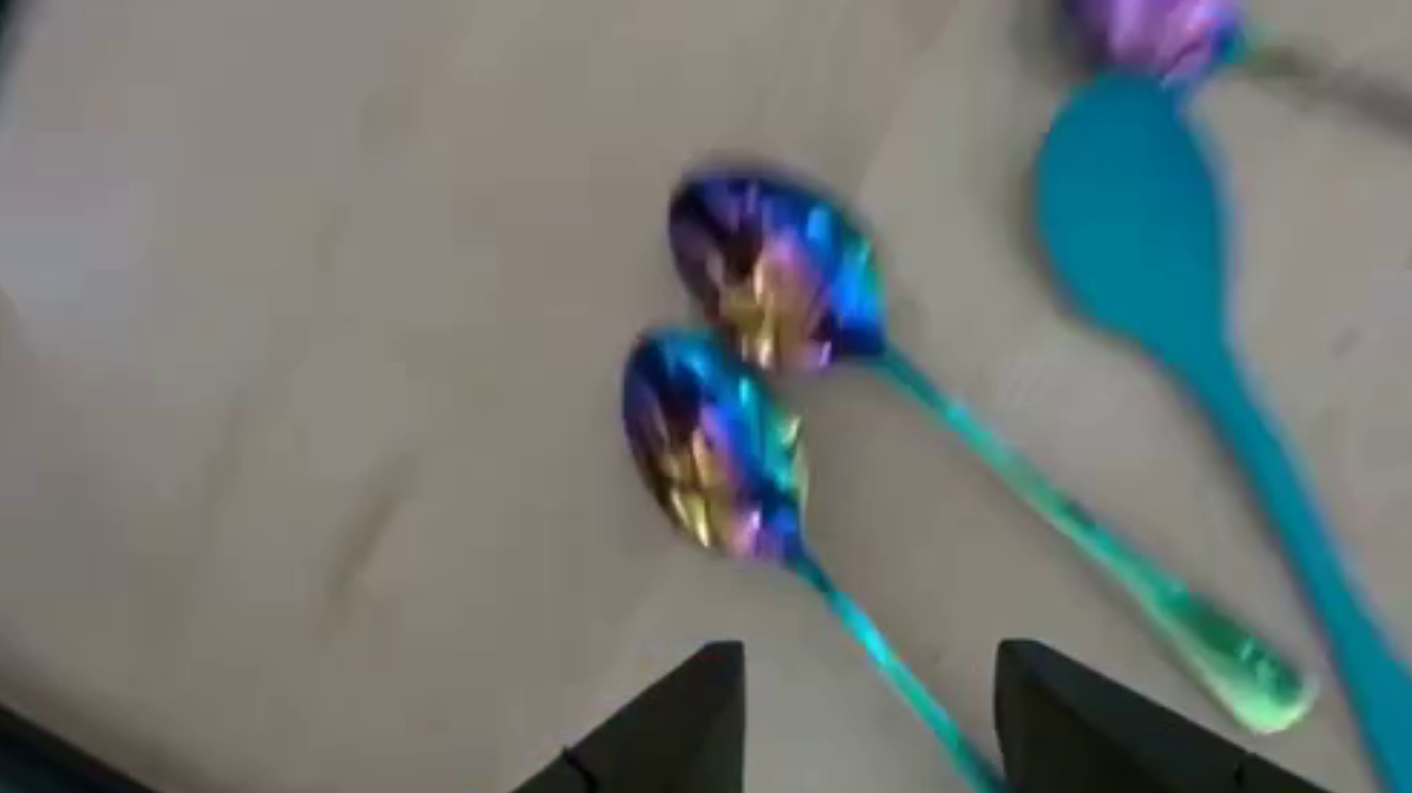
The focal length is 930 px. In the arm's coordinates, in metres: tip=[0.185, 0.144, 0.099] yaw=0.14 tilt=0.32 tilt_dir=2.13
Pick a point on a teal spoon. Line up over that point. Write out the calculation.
Teal spoon: pixel (1206, 311)
Where the gripper would land: (886, 572)
Offset right in the picture ≈ 0.064 m
Offset up in the picture ≈ 0.056 m
Picture right, in the arm's axes = (cos(yaw), sin(yaw)) = (cos(0.14), sin(0.14)) = (0.990, 0.140)
Picture up, in the arm's axes = (-sin(yaw), cos(yaw)) = (-0.140, 0.990)
Move = offset right × picture right + offset up × picture up = 0.064 × (0.990, 0.140) + 0.056 × (-0.140, 0.990) = (0.056, 0.064) m
Goal = tip + move = (0.185, 0.144) + (0.056, 0.064) = (0.241, 0.208) m
Distance to move = √(0.056² + 0.064²) = 0.085 m
Lined up already (within 0.02 m)? 0.085 ≥ 0.02, so no
